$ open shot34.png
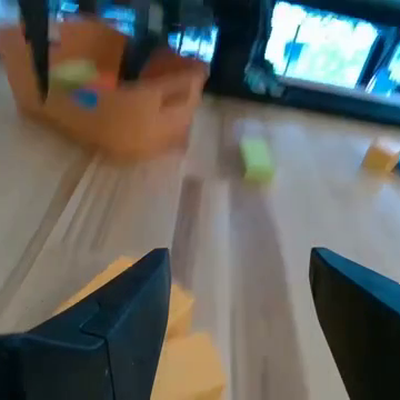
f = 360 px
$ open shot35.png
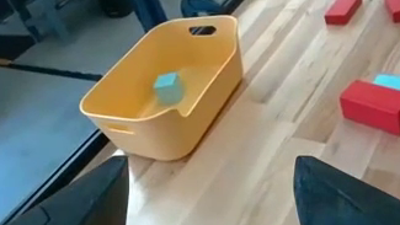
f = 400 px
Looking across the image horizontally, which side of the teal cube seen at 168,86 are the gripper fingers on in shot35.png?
right
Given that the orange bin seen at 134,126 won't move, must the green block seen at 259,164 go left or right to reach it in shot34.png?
left
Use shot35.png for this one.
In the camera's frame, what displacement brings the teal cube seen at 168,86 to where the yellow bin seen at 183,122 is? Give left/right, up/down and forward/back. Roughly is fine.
right: 2 cm, then down: 4 cm, then back: 11 cm
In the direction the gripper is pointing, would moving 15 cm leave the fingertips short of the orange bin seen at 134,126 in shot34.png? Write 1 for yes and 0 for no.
1
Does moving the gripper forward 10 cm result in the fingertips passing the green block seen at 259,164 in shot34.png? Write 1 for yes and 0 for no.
0
